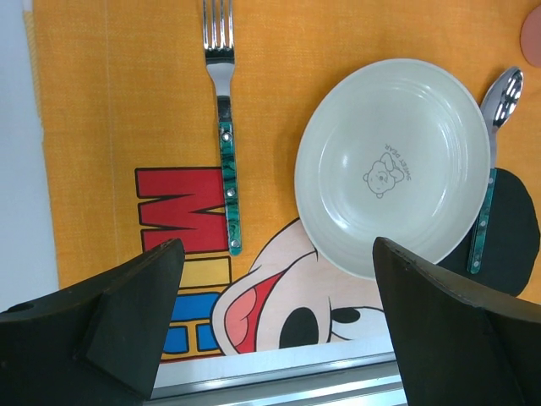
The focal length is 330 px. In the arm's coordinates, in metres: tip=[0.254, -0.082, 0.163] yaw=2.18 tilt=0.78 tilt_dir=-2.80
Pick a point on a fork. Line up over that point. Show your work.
Fork: pixel (218, 54)
Where the gripper would land: (237, 205)
Gap right in the image ≈ -0.013 m
Gap up in the image ≈ 0.123 m
Image right, in the arm's axes = (cos(yaw), sin(yaw)) = (cos(2.18), sin(2.18)) = (-0.572, 0.820)
Image up, in the arm's axes = (-sin(yaw), cos(yaw)) = (-0.820, -0.572)
Move = gap right × image right + gap up × image up = -0.013 × (-0.572, 0.820) + 0.123 × (-0.820, -0.572) = (-0.093, -0.081) m
Goal = tip + move = (0.254, -0.082) + (-0.093, -0.081) = (0.161, -0.163) m
Length of the move = √((-0.093)² + (-0.081)²) = 0.123 m
Lined up before the move (within 0.02 m)? 0.123 ≥ 0.02, so no
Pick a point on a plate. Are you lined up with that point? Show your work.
Plate: pixel (393, 162)
Where the gripper would land: (237, 205)
Gap right in the image ≈ 0.149 m
Gap up in the image ≈ 0.036 m
Image right, in the arm's axes = (cos(yaw), sin(yaw)) = (cos(2.18), sin(2.18)) = (-0.572, 0.820)
Image up, in the arm's axes = (-sin(yaw), cos(yaw)) = (-0.820, -0.572)
Move = gap right × image right + gap up × image up = 0.149 × (-0.572, 0.820) + 0.036 × (-0.820, -0.572) = (-0.115, 0.102) m
Goal = tip + move = (0.254, -0.082) + (-0.115, 0.102) = (0.139, 0.020) m
Length of the move = √((-0.115)² + 0.102²) = 0.154 m
Lined up (within 0.02 m)? 0.154 ≥ 0.02, so no
